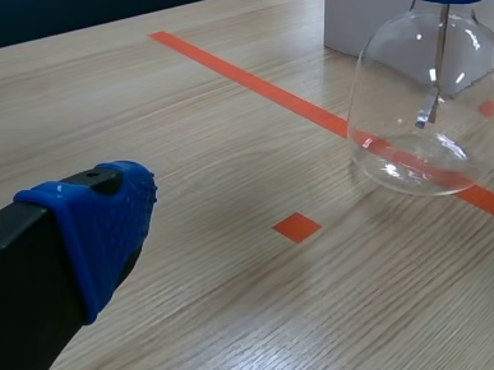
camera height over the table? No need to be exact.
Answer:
18 centimeters.
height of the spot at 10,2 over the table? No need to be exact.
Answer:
2 centimeters.
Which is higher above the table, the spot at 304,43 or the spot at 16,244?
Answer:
The spot at 16,244.
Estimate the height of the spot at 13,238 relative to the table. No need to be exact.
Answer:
13 centimeters.
